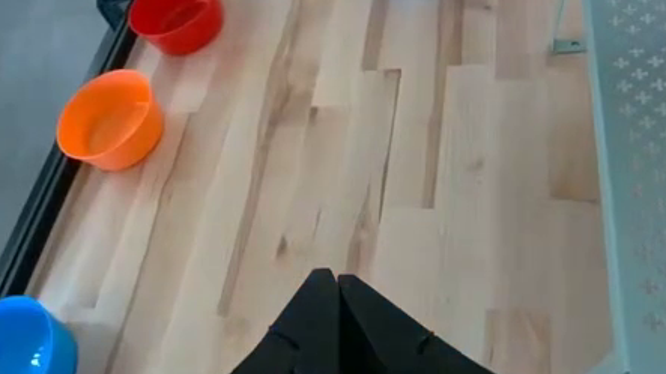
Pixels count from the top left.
Can you measure the spot at (474, 165) to the spot at (77, 111) in centimetres? Roughly is fine. Say it as you would aloud.
Answer:
forty-four centimetres
What is the depth value of the spot at (121, 233) in centimetres? Roughly is fine. Say it as you would aloud.
Answer:
forty-nine centimetres
Find the depth of the spot at (570, 120). Use centimetres. Roughly is fine. Say it as you would aloud.
Answer:
forty-two centimetres
